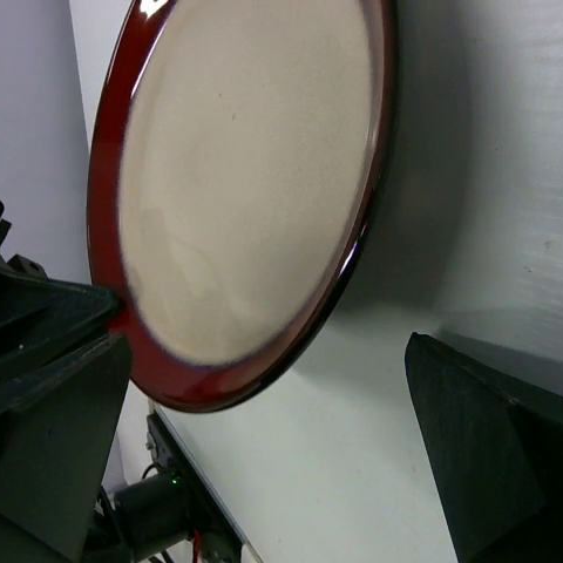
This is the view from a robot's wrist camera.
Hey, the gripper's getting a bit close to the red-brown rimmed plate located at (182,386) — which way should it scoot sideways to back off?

right

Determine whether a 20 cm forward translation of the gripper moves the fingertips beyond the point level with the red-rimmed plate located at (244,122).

yep

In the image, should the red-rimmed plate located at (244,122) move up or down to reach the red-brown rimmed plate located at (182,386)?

down

